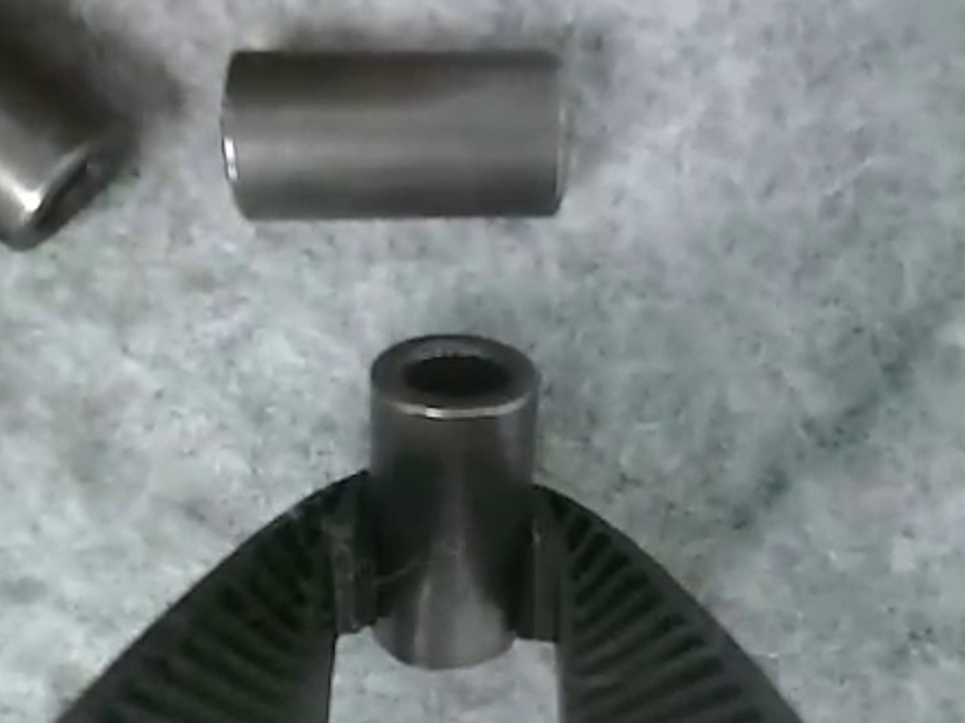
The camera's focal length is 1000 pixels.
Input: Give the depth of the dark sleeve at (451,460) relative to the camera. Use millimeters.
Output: About 103 millimeters from the camera.
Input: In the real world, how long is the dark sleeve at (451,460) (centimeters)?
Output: Roughly 3.8 centimeters.
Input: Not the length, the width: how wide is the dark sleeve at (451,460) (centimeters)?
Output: roughly 1.7 centimeters
